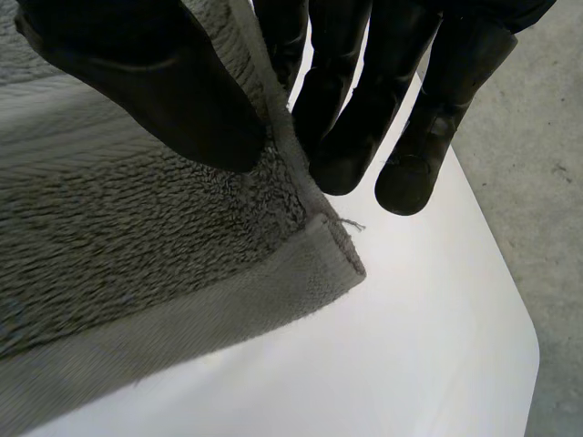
Q: Which is closer to where the photo was taken from, the spot at pixel (259,359) or the spot at pixel (381,312)?
A: The spot at pixel (259,359).
Q: Out of the spot at pixel (539,70) and the spot at pixel (271,370), which one is the farther away?
A: The spot at pixel (539,70).
Q: Work out how far the spot at pixel (385,269) is from the spot at pixel (507,364). A rough figure will do.
A: 0.25 m.
Q: how far away is the spot at pixel (385,269) from the camera in this shot
A rough figure will do.
A: 0.34 m.
Q: Judging by depth only, is the spot at pixel (468,394) nearer to the viewer than the spot at pixel (507,364)? Answer yes or no.
A: Yes.
Q: How far from the spot at pixel (381,312) is the spot at pixel (539,70)? A rough figure will do.
A: 0.37 m.
